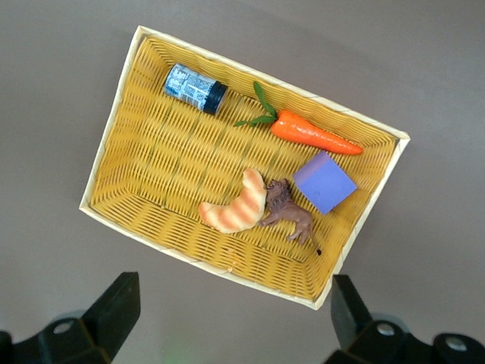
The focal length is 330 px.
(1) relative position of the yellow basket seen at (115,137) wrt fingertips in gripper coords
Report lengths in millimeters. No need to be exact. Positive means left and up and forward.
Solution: [191, 61, 307]
